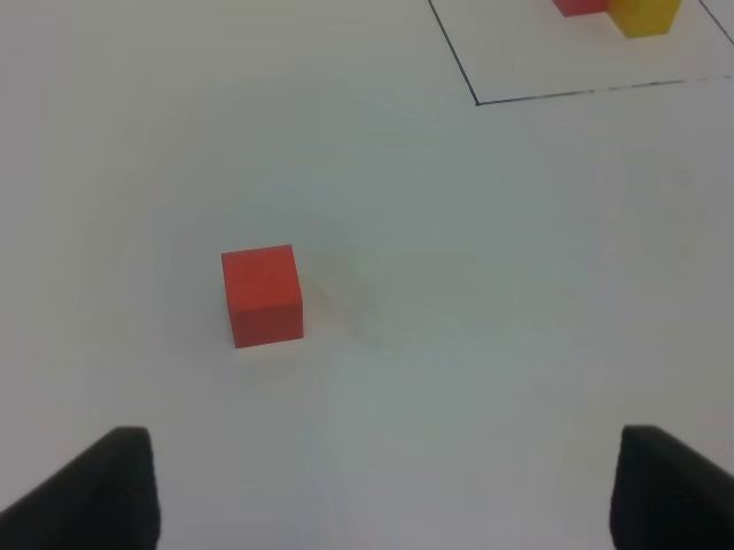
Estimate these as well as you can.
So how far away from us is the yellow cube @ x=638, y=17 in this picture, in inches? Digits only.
23.6
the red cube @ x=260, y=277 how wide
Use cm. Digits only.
3.8
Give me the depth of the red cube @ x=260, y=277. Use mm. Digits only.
371
